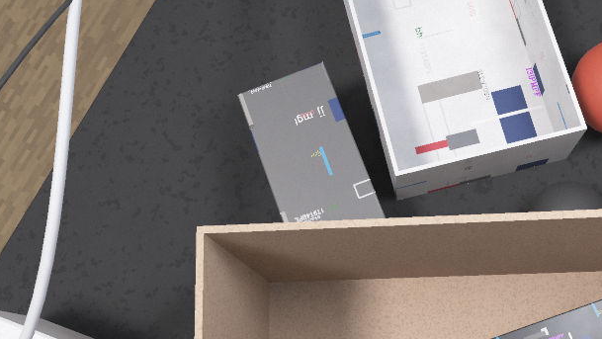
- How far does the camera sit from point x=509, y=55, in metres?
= 0.668
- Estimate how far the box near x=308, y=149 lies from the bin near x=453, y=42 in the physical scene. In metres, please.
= 0.176
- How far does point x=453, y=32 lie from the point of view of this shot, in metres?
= 0.680
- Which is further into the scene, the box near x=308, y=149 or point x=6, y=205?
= point x=6, y=205
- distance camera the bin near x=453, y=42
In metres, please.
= 0.677
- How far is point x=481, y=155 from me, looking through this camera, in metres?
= 0.575
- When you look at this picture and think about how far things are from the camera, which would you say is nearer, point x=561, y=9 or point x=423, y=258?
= point x=423, y=258
